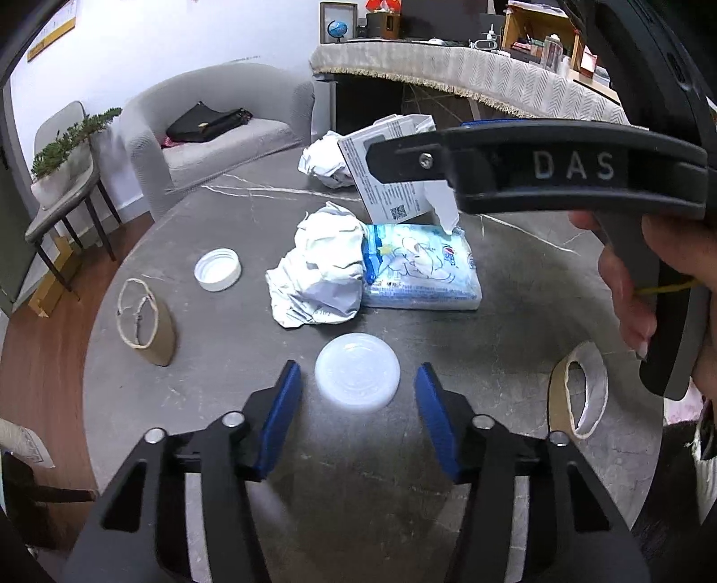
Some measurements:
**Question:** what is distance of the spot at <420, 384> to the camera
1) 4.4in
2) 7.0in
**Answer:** 1

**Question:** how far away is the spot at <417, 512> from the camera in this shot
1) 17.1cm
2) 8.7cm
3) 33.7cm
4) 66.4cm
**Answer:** 2

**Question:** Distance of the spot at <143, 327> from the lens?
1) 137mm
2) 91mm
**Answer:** 1

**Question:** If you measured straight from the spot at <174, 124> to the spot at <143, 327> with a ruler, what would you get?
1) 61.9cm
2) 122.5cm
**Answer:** 2

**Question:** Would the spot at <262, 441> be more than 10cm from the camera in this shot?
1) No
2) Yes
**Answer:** 1

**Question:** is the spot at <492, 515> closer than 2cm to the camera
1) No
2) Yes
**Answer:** 1

